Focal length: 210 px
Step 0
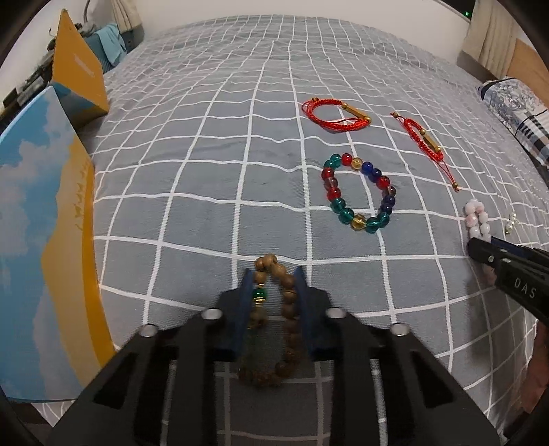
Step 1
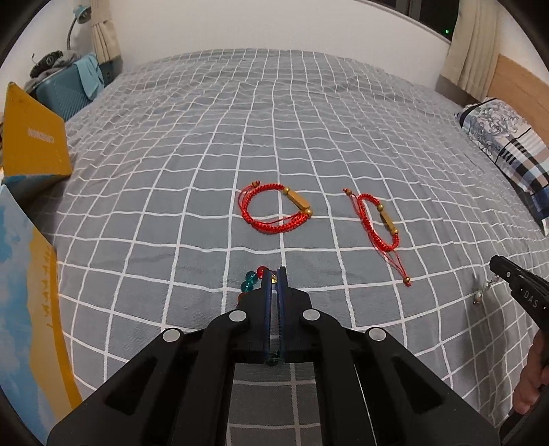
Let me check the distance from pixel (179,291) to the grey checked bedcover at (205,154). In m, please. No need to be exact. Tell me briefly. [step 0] roughly 0.11 metres
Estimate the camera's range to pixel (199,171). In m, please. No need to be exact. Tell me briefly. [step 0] Its depth is about 0.15 metres.
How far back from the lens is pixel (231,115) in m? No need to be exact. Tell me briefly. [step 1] Close to 0.38 metres.
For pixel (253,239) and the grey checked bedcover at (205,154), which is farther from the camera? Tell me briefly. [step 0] It would be the grey checked bedcover at (205,154).
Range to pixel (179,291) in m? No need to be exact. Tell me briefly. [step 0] Roughly 0.11 metres.
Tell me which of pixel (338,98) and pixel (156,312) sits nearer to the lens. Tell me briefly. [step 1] Pixel (156,312) is nearer the lens.
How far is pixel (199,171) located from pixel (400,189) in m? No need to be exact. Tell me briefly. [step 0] 0.16 metres
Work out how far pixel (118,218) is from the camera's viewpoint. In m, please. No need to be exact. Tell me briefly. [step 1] 0.19 metres from the camera.
